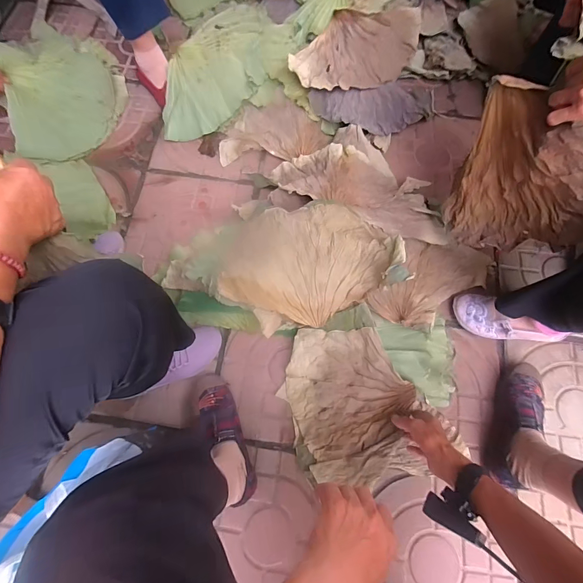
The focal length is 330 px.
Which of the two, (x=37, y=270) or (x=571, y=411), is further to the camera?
(x=571, y=411)

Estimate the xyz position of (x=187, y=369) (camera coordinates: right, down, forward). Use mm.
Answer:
(-214, 160, 688)

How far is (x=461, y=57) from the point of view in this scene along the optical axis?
35.67 inches

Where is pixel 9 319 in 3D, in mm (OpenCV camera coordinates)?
(-257, 25, 305)

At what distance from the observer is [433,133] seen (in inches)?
36.38

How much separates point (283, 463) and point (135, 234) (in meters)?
0.63

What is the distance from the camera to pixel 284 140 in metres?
0.88

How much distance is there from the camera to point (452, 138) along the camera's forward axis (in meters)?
0.91

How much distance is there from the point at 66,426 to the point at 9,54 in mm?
1050

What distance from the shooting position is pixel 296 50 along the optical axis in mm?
940

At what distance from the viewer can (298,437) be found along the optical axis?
68.0 cm

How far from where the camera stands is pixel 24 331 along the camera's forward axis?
30.3 cm

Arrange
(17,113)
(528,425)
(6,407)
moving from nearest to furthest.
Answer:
(6,407)
(528,425)
(17,113)

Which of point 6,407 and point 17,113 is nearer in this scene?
point 6,407

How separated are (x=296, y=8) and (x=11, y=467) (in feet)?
3.94

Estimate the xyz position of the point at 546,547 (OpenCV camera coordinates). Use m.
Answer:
(0.249, 0.250, 0.331)

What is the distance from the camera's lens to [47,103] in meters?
0.83

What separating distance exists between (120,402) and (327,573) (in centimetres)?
58.9

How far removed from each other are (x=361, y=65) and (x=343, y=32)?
11.1cm

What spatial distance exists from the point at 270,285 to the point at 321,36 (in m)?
0.74

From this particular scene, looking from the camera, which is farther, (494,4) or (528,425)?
(494,4)

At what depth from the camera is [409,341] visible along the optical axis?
2.391 ft

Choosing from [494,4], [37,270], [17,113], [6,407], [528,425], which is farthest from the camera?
[494,4]
